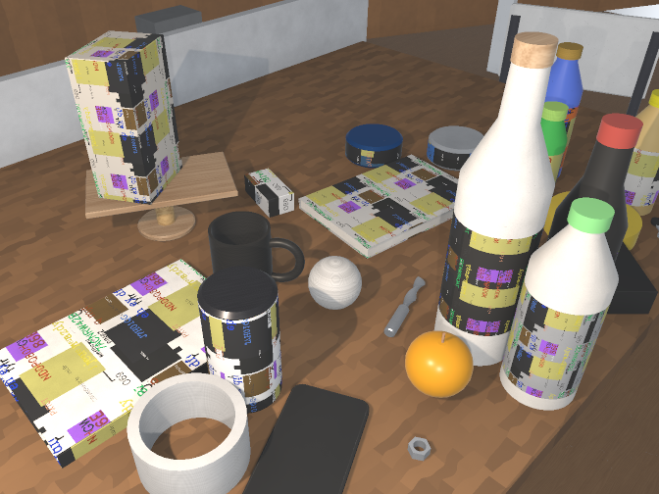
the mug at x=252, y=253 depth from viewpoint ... 62.1 cm.
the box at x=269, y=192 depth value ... 79.5 cm.
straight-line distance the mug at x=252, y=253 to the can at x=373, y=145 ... 34.0 cm.
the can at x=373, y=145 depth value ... 88.9 cm.
